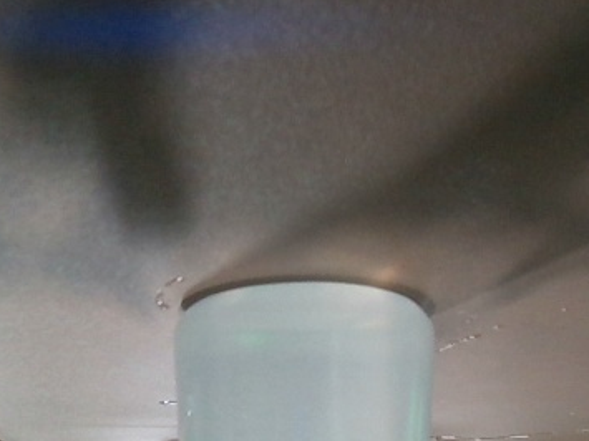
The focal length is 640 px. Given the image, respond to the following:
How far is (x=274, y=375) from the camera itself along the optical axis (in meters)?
0.148

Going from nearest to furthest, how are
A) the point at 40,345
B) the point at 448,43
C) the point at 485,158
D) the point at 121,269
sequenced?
the point at 448,43
the point at 485,158
the point at 121,269
the point at 40,345

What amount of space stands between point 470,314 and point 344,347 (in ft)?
0.176

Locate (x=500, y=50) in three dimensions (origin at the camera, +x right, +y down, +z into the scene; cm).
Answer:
(2.4, -2.0, 7.5)

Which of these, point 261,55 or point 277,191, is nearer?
point 261,55

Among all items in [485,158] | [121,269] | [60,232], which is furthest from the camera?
[121,269]

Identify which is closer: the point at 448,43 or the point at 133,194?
the point at 448,43

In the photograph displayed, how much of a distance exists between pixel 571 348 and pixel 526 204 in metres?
0.142

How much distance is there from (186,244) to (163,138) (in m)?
0.041

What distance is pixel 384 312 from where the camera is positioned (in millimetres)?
154

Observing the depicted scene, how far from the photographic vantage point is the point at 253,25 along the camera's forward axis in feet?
0.235

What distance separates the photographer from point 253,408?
5.84 inches

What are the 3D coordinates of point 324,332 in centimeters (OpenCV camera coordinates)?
(0.7, 2.6, 14.8)

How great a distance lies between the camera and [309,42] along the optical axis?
74mm

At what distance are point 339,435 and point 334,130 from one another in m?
0.081

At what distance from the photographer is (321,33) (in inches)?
2.84

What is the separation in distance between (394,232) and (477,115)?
0.043 meters

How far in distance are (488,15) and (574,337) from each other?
175 millimetres

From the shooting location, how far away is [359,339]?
0.149 meters

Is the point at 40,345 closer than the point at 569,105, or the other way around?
the point at 569,105

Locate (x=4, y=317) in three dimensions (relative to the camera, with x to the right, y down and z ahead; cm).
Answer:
(-8.0, 2.7, 18.3)

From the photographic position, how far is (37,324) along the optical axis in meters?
0.189

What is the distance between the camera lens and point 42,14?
72 mm
